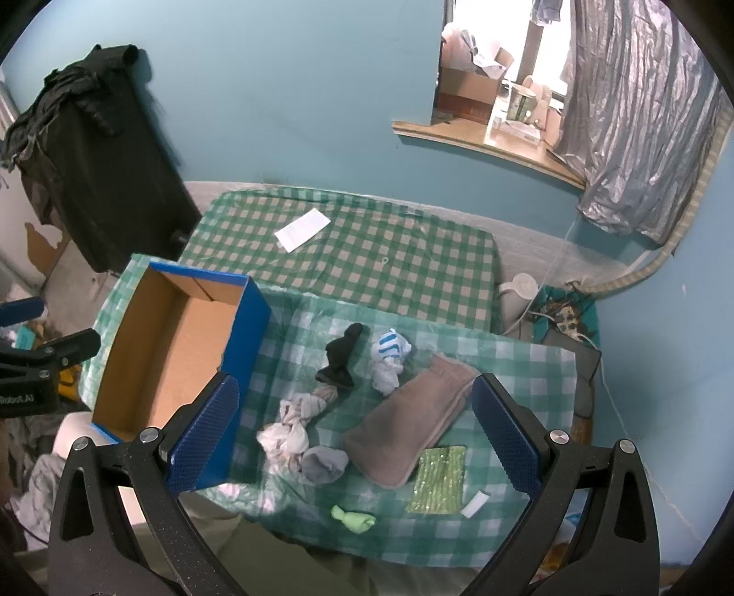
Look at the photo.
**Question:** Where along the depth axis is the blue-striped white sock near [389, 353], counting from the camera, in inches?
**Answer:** 15.1 in

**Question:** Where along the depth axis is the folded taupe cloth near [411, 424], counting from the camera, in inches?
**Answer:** 13.3 in

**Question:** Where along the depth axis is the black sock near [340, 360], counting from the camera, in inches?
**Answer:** 15.7 in

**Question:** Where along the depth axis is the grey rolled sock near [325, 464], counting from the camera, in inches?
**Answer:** 12.3 in

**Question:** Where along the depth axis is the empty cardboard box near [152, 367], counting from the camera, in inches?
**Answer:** 16.4 in

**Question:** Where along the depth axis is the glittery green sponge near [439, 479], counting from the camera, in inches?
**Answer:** 12.6 in

